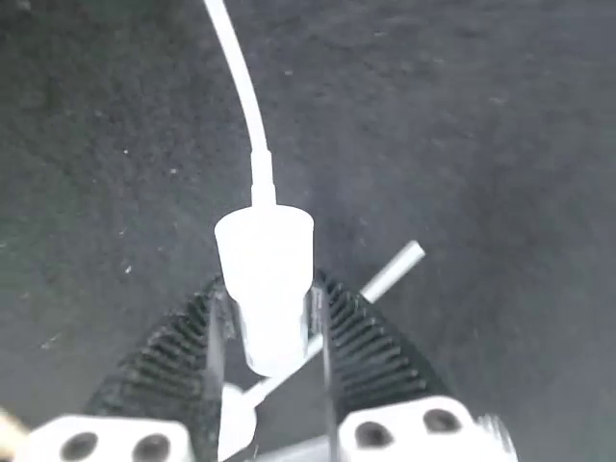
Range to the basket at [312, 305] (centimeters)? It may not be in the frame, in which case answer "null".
null
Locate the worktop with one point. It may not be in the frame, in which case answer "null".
[462, 115]
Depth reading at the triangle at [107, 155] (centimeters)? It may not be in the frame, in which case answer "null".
null
